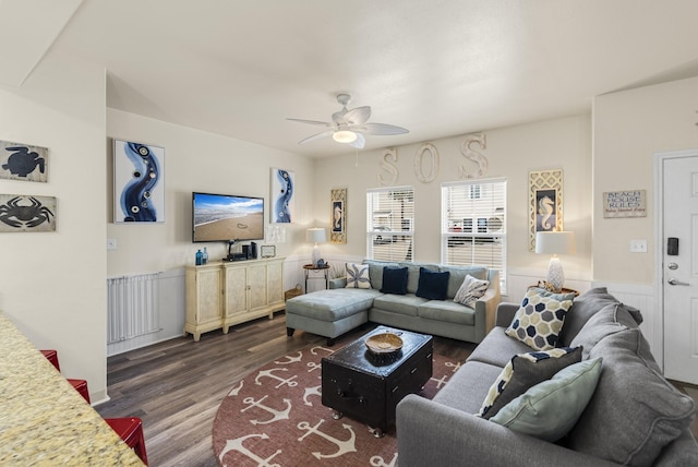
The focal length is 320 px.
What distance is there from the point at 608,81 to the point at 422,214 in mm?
2680

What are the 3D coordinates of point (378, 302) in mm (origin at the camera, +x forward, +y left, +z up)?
(4277, -400, -923)

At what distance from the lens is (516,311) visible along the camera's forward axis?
299cm

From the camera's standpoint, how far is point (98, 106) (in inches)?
102

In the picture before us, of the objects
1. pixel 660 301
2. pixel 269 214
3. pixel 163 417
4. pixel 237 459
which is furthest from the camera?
pixel 269 214

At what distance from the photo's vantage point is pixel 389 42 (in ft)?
7.47

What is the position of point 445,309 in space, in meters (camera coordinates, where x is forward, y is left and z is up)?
(3.80, -1.14, -0.90)

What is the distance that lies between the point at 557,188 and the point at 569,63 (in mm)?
1789

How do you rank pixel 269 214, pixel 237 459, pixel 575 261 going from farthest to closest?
pixel 269 214 > pixel 575 261 > pixel 237 459

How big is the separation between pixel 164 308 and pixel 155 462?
241 centimetres

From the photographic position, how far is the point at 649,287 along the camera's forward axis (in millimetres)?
3066

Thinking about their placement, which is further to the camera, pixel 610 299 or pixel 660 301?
pixel 660 301

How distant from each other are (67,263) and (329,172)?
428 centimetres

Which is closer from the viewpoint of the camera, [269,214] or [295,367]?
[295,367]

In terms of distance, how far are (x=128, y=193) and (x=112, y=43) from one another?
1838mm

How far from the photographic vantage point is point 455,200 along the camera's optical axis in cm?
482

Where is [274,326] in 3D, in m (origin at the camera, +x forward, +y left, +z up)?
(4.56, 1.06, -1.33)

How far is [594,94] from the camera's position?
321cm

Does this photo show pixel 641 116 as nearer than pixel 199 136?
Yes

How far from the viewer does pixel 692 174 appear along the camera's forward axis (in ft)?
9.48

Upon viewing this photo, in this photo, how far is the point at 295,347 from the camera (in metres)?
3.77

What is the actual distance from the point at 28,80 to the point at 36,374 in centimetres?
231

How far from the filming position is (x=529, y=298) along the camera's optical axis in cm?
275
